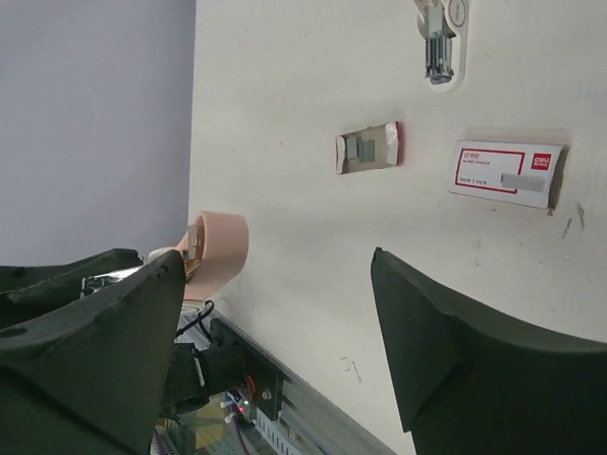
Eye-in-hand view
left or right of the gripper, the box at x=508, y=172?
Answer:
Right
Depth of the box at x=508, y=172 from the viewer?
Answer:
254mm
